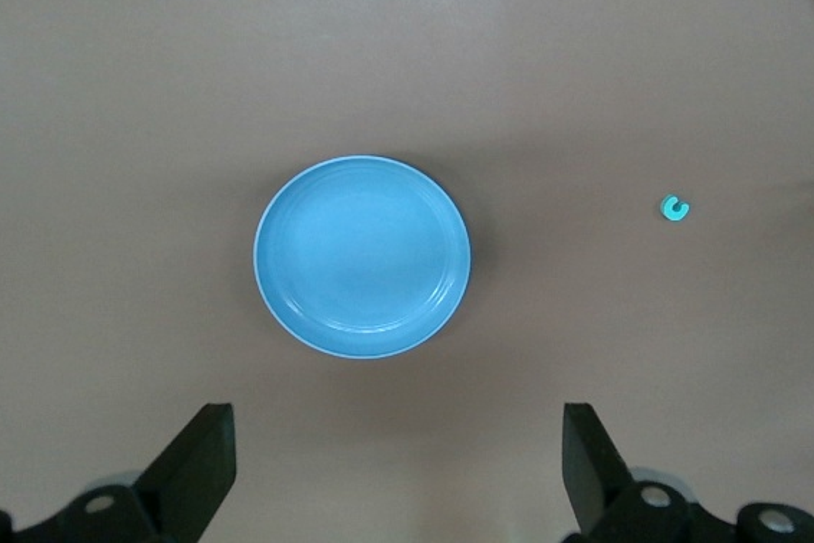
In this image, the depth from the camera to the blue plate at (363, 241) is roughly 21 inches.
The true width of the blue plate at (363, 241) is 8 inches.
